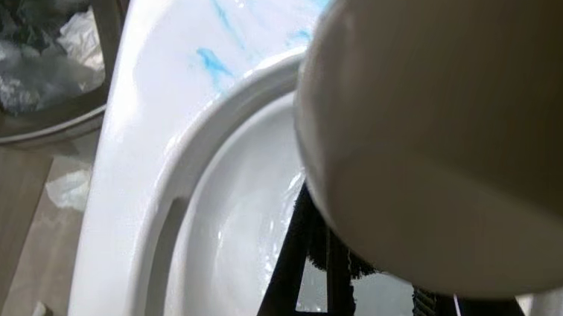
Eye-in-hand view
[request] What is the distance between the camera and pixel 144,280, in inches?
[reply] 13.4 inches
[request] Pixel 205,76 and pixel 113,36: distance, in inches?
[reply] 7.8 inches
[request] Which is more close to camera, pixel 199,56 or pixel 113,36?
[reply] pixel 199,56
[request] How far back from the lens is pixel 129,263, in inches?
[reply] 12.9 inches
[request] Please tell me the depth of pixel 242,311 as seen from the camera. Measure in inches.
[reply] 17.4 inches
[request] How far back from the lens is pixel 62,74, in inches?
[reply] 22.0 inches
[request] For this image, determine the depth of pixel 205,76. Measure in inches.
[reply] 13.2 inches
